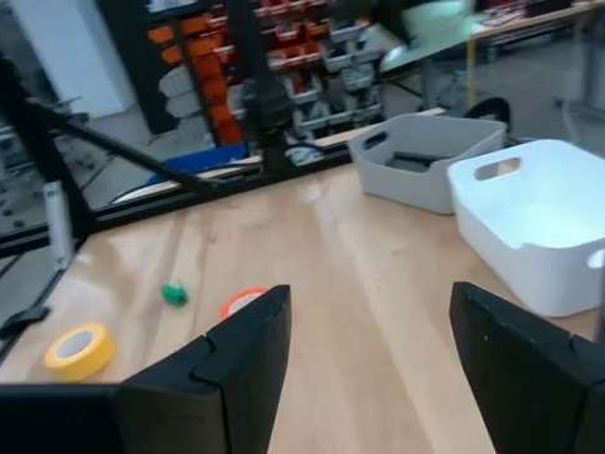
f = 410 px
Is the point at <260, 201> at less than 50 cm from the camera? No
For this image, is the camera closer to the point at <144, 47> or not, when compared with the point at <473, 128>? No
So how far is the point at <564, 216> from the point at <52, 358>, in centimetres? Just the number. 57
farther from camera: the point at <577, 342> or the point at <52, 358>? point at <52, 358>
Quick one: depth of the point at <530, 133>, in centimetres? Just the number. 279
